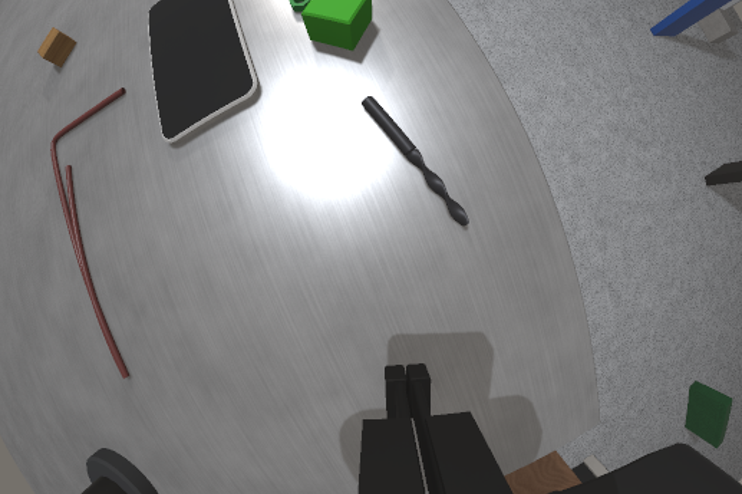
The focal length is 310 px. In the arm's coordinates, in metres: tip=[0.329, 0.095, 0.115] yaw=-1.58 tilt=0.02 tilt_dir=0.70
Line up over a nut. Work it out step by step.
Nut: pixel (297, 0)
Spot straight below the gripper: (399, 352)
Offset right in the picture ≈ -0.053 m
Offset up in the picture ≈ 0.219 m
Picture right, in the arm's axes = (cos(yaw), sin(yaw)) = (cos(-1.58), sin(-1.58)) = (-0.009, -1.000)
Picture up, in the arm's axes = (-sin(yaw), cos(yaw)) = (1.000, -0.009)
Move = offset right × picture right + offset up × picture up = -0.053 × (-0.009, -1.000) + 0.219 × (1.000, -0.009) = (0.219, 0.051) m
New position = tip + move = (0.329, 0.095) + (0.219, 0.051) = (0.548, 0.146) m
Length of the move = √(0.219² + 0.051²) = 0.225 m
Lined up to begin with (within 0.02 m)? 0.225 ≥ 0.02, so no
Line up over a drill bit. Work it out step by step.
Drill bit: pixel (414, 157)
Spot straight below the gripper: (399, 352)
Offset right in the picture ≈ 0.011 m
Offset up in the picture ≈ 0.101 m
Picture right, in the arm's axes = (cos(yaw), sin(yaw)) = (cos(-1.58), sin(-1.58)) = (-0.009, -1.000)
Picture up, in the arm's axes = (-sin(yaw), cos(yaw)) = (1.000, -0.009)
Move = offset right × picture right + offset up × picture up = 0.011 × (-0.009, -1.000) + 0.101 × (1.000, -0.009) = (0.101, -0.012) m
New position = tip + move = (0.329, 0.095) + (0.101, -0.012) = (0.430, 0.083) m
Length of the move = √(0.101² + (-0.012)²) = 0.102 m
Lined up to begin with (within 0.02 m)? 0.102 ≥ 0.02, so no
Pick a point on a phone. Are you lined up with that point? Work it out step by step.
Phone: pixel (198, 56)
Spot straight below the gripper: (399, 352)
Offset right in the picture ≈ -0.115 m
Offset up in the picture ≈ 0.183 m
Picture right, in the arm's axes = (cos(yaw), sin(yaw)) = (cos(-1.58), sin(-1.58)) = (-0.009, -1.000)
Picture up, in the arm's axes = (-sin(yaw), cos(yaw)) = (1.000, -0.009)
Move = offset right × picture right + offset up × picture up = -0.115 × (-0.009, -1.000) + 0.183 × (1.000, -0.009) = (0.184, 0.113) m
New position = tip + move = (0.329, 0.095) + (0.184, 0.113) = (0.513, 0.208) m
Length of the move = √(0.184² + 0.113²) = 0.216 m
Lined up (within 0.02 m)? 0.216 ≥ 0.02, so no
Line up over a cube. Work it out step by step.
Cube: pixel (337, 15)
Spot straight below the gripper: (399, 352)
Offset right in the picture ≈ -0.024 m
Offset up in the picture ≈ 0.177 m
Picture right, in the arm's axes = (cos(yaw), sin(yaw)) = (cos(-1.58), sin(-1.58)) = (-0.009, -1.000)
Picture up, in the arm's axes = (-sin(yaw), cos(yaw)) = (1.000, -0.009)
Move = offset right × picture right + offset up × picture up = -0.024 × (-0.009, -1.000) + 0.177 × (1.000, -0.009) = (0.177, 0.022) m
New position = tip + move = (0.329, 0.095) + (0.177, 0.022) = (0.506, 0.117) m
Length of the move = √(0.177² + 0.022²) = 0.178 m
Lined up to begin with (within 0.02 m)? 0.178 ≥ 0.02, so no
